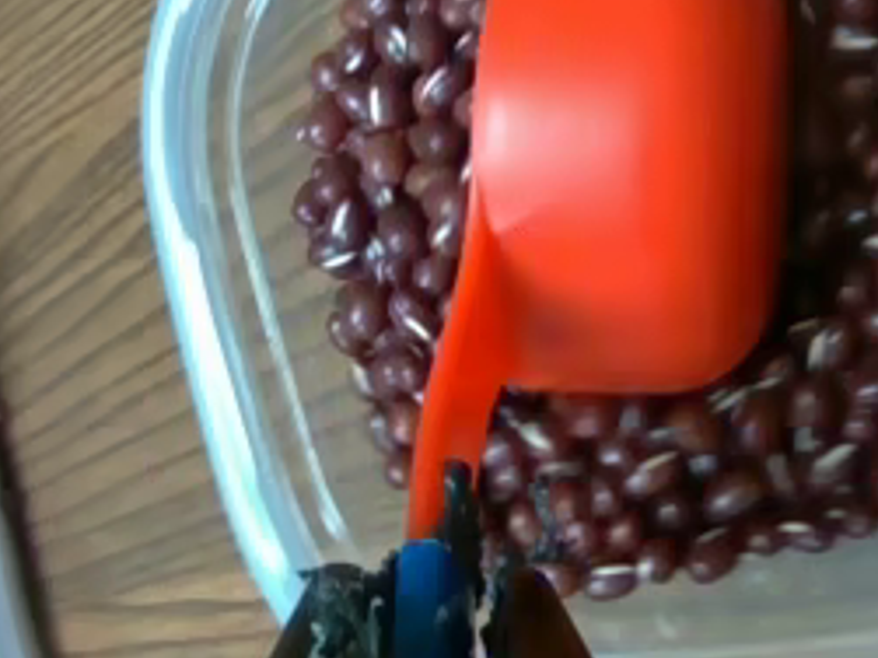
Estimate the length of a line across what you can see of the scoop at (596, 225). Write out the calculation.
Physical size ≈ 3.4 cm
Endpoints: (468, 205), (779, 255)
Size in the image = sqrt((779 - 468)^2 + (255 - 205)^2) = 315 px
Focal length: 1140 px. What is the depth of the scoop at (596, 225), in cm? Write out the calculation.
Depth = focal length * physical size / size in the image = 1140 * 3.4 / 315 = 12.3 cm
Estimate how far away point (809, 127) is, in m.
0.13
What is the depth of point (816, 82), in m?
0.13
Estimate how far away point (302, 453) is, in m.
0.15
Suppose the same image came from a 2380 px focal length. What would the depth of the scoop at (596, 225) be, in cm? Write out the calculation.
Depth = focal length * physical size / size in the image = 2380 * 3.4 / 315 = 25.7 cm
